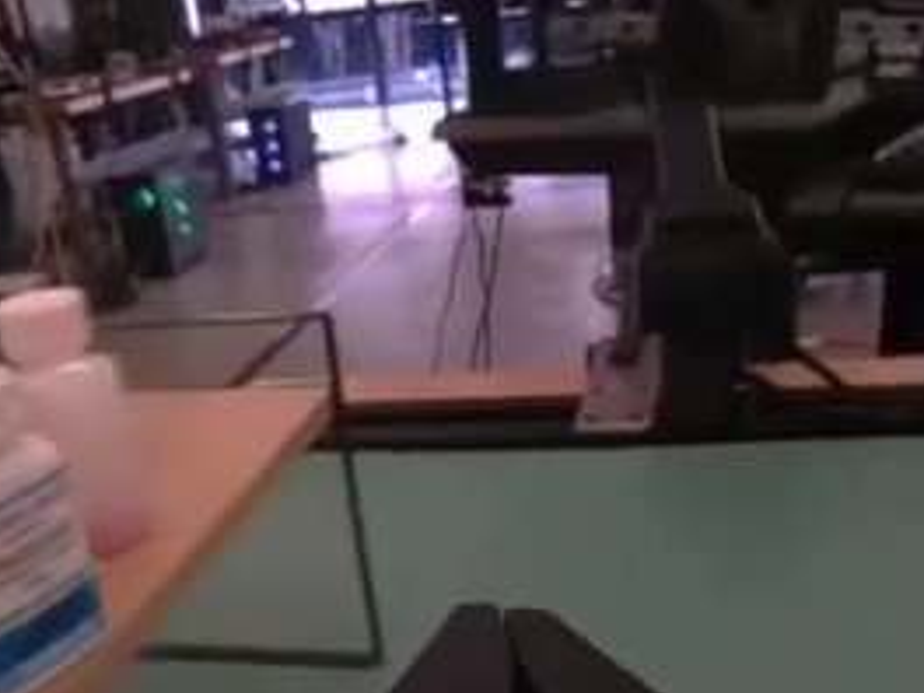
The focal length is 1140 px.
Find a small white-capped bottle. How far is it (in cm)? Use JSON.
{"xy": [78, 404], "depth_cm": 35.7}
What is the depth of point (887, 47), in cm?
48.4
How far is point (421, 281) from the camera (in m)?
4.370
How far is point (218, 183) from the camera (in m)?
5.386
